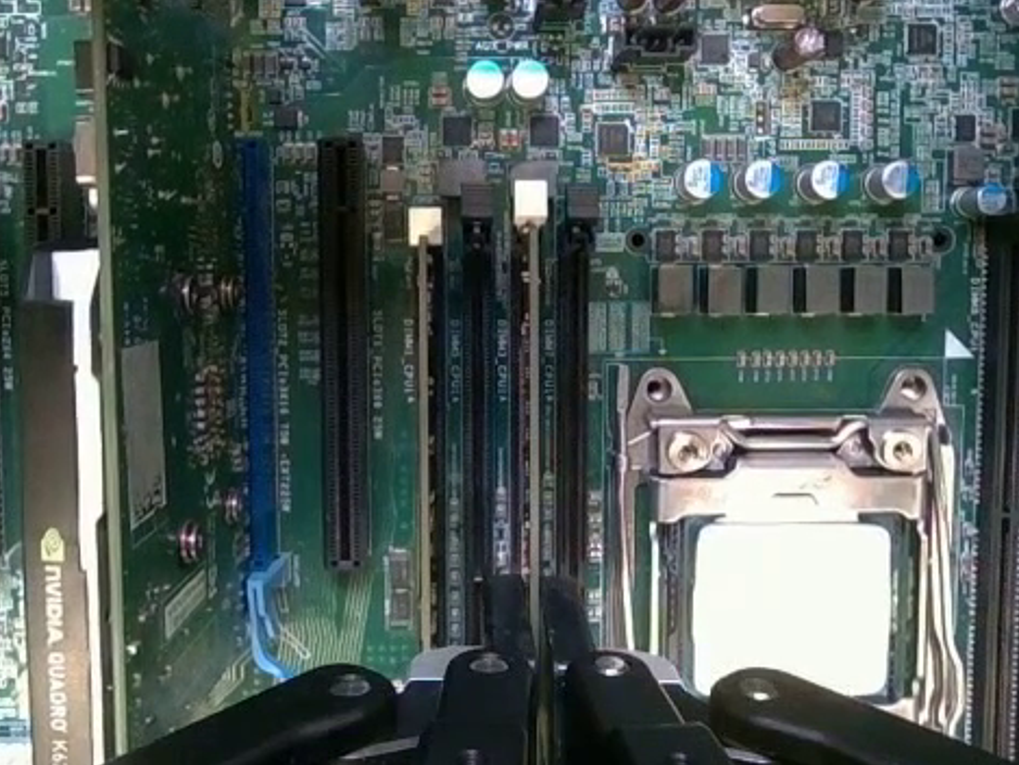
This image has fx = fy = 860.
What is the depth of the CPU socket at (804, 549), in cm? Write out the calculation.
Actual size ≈ 7.2 cm
Opposite edges: (622, 549), (952, 549)
Size in the image = 952 − 622 = 330 px
Depth = focal length × actual size / size in the image = 860 × 7.2 / 330 = 18.8 cm
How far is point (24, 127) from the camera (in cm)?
18.3
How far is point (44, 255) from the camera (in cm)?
12.0
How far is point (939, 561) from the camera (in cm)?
18.5
